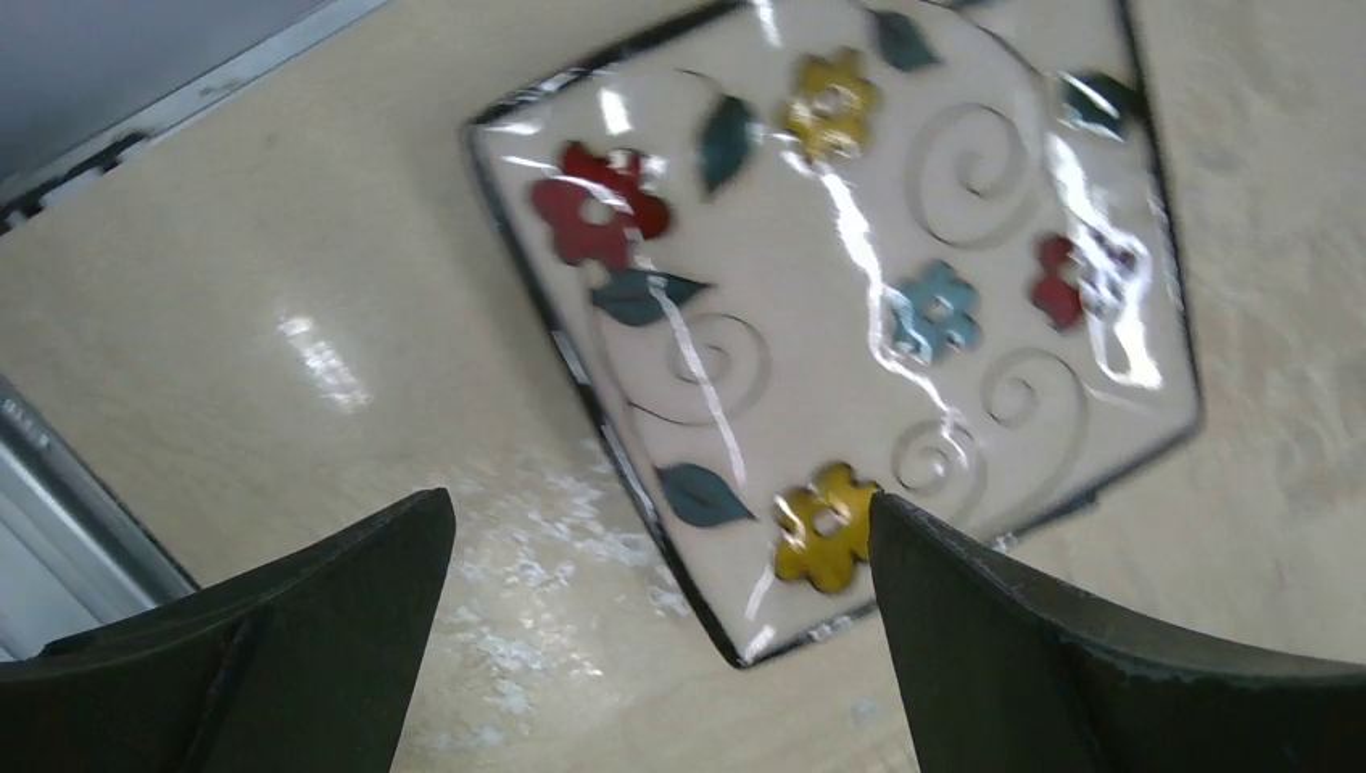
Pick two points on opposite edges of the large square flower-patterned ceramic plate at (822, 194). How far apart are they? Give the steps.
True span ≈ 21.5 cm
Edges: (590, 403), (1151, 123)
Span in pixels = sqrt((1151 - 590)^2 + (403 - 123)^2) = 627 px
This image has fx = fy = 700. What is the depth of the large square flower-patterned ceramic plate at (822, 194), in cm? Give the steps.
Depth = focal length * true span / span in pixels = 700 * 21.5 / 627 = 24.0 cm
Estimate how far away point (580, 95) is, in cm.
20.2
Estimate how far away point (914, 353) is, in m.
0.252
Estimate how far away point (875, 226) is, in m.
0.237
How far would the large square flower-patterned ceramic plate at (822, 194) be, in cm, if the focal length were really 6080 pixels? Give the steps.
Depth = focal length * true span / span in pixels = 6080 * 21.5 / 627 = 208.5 cm
